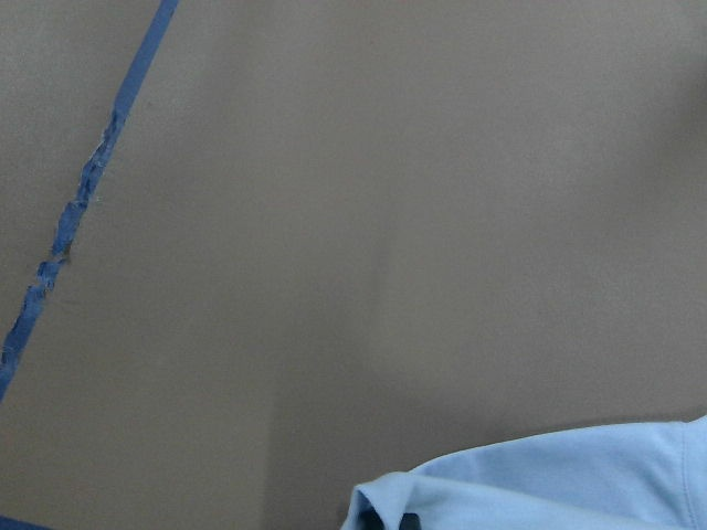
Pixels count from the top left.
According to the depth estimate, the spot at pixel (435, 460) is 23 cm from the camera.
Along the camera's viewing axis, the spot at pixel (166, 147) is 27 cm out.
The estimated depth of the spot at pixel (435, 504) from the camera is 21 cm.
